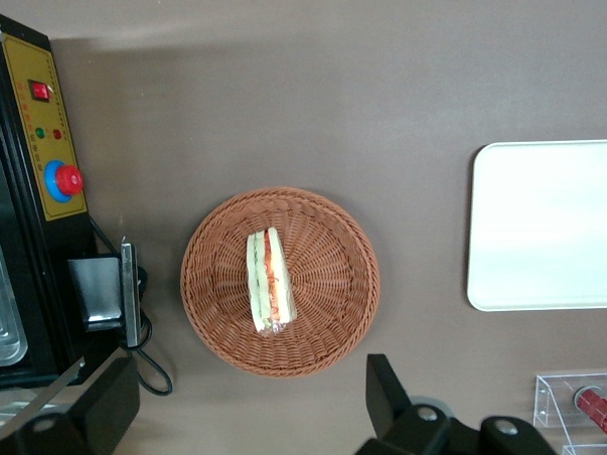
1. Check if pixel (256, 35) is closer to camera than pixel (137, 419).
yes
2. Pixel (304, 327) — depth? Round it.
63 cm
3. Is pixel (479, 331) located more distant from the camera compared to pixel (306, 16)?
yes
4. Depth to pixel (493, 233), please. Round it.
61 cm
5. In this picture, how far from the camera is pixel (575, 89)? Round it.
57 cm
6. what's the real distance pixel (256, 35) to pixel (137, 419)
Round it.
66 cm
